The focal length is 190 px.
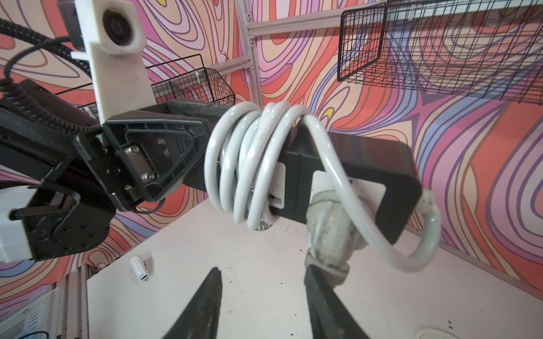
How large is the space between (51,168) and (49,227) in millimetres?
60

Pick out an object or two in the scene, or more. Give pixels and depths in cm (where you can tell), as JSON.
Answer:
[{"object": "black power strip", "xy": [367, 165], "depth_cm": 8.9}, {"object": "dirty white plug", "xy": [329, 234], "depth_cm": 8.9}, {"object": "white cord", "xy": [249, 165]}]

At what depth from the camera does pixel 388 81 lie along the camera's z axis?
0.429 m

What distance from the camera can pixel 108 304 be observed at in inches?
18.38

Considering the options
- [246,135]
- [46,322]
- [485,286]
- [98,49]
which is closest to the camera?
[246,135]

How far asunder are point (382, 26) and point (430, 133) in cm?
23.4

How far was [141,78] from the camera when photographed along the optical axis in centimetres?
17.3

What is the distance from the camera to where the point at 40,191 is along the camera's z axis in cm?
20.0

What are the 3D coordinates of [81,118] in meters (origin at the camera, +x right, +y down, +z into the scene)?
(-0.182, -0.048, 0.191)

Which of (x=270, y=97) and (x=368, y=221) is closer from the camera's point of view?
(x=368, y=221)

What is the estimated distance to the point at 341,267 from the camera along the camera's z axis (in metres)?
0.090

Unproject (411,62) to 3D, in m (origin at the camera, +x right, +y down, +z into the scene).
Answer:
(0.303, -0.202, 0.384)

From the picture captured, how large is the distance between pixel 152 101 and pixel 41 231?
0.550 ft

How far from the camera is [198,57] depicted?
573mm

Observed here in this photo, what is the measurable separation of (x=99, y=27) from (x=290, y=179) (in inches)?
6.52

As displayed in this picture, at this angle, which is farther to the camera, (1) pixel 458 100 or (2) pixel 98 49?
(1) pixel 458 100

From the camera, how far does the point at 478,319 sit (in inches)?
13.74

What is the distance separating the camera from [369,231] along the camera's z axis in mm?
82
